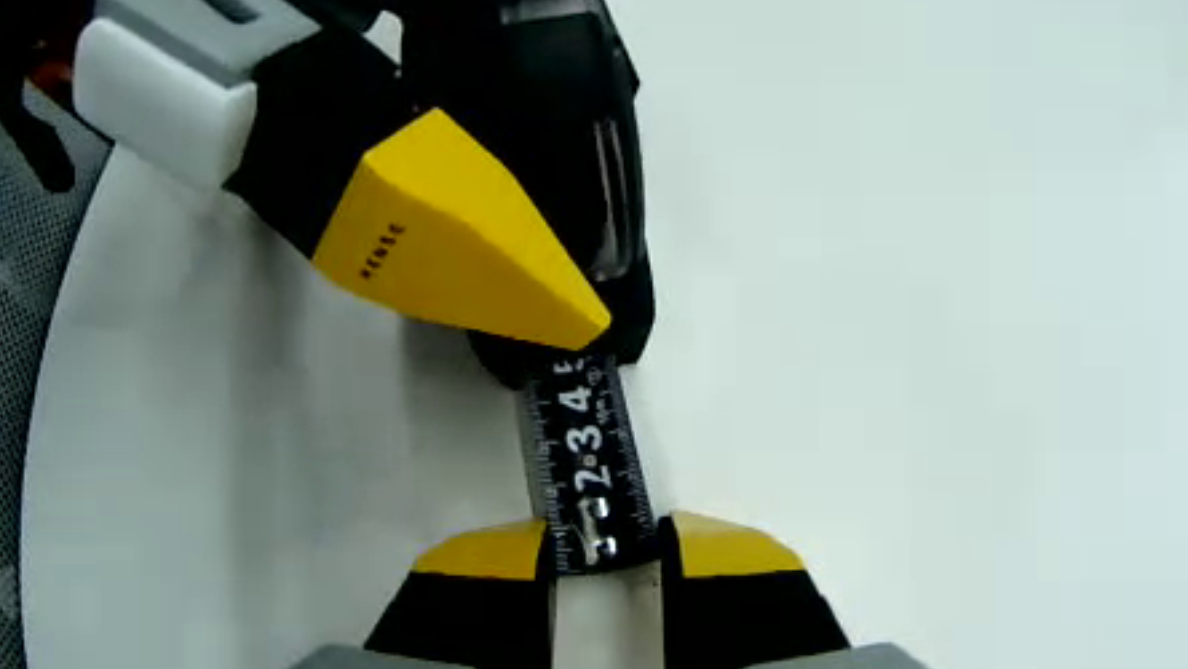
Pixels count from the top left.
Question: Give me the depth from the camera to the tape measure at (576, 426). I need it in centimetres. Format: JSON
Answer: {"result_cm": 12.1}

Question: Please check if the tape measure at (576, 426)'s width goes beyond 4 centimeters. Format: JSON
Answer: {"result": false}

